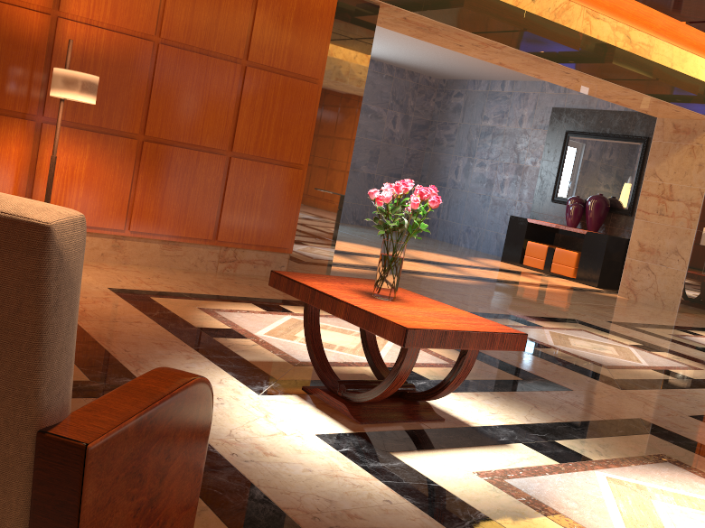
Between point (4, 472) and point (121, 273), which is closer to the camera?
point (4, 472)

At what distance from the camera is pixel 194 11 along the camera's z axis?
6.61m

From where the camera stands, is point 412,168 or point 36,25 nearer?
point 36,25

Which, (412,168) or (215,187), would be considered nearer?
(215,187)

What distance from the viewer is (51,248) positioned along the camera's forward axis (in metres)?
1.35

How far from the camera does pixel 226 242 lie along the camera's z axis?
23.7 ft

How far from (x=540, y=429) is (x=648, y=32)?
7420 mm

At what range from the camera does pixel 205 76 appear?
677 centimetres

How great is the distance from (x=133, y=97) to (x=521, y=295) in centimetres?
541

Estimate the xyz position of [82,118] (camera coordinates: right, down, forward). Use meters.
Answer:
(-2.11, -1.14, 6.28)

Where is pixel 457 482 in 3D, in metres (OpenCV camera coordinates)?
(0.41, 0.86, 3.14)

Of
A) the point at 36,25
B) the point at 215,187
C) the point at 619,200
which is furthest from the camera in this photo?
the point at 619,200

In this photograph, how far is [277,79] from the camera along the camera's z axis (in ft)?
23.5

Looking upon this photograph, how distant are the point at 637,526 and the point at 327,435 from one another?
1.27 metres

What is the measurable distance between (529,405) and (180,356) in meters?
1.96

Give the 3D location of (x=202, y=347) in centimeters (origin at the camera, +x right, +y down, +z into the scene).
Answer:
(-83, 47, 448)

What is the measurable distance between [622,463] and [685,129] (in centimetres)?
893

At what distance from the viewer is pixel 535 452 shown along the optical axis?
146 inches

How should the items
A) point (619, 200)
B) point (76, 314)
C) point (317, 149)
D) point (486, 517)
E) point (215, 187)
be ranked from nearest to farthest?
1. point (76, 314)
2. point (486, 517)
3. point (215, 187)
4. point (317, 149)
5. point (619, 200)

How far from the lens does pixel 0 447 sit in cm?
144

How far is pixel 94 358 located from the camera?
12.8 feet

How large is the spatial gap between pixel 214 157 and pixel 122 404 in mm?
5568

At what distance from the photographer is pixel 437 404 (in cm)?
420
